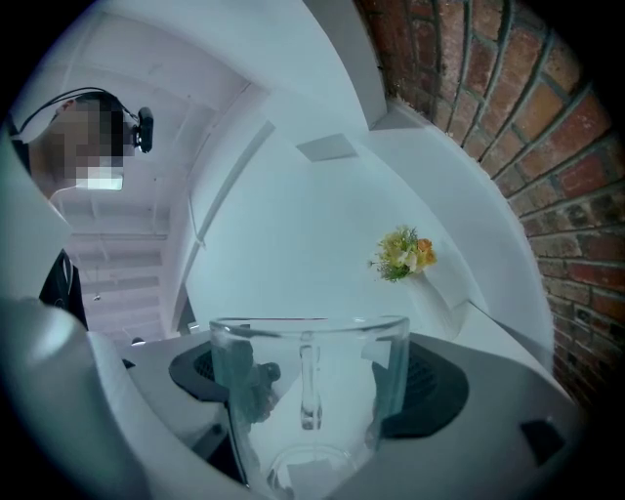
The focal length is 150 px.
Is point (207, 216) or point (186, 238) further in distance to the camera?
point (186, 238)

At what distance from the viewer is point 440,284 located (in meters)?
0.386

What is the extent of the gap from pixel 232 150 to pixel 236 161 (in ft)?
0.538

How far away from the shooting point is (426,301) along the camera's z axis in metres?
0.320

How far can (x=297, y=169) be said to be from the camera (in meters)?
0.707

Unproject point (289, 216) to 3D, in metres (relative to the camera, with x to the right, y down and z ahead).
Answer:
(-0.119, -0.183, 0.731)

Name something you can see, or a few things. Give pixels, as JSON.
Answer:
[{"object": "clear glass cup", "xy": [311, 391]}]

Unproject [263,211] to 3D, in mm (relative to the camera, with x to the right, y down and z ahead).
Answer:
(-294, -242, 828)

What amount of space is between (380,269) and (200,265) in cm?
165.2

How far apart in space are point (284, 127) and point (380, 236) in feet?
2.122

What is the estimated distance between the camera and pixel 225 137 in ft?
3.355

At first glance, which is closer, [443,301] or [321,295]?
[443,301]

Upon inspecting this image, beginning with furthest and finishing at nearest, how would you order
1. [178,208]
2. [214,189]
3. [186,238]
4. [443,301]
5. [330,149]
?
[178,208] → [186,238] → [214,189] → [330,149] → [443,301]

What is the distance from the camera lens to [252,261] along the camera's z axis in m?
0.876

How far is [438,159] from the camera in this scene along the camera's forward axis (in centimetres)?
28.8

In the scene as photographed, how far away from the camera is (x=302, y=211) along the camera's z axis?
69.3 centimetres

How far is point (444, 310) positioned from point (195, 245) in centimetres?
189.1

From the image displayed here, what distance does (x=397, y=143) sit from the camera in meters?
0.342
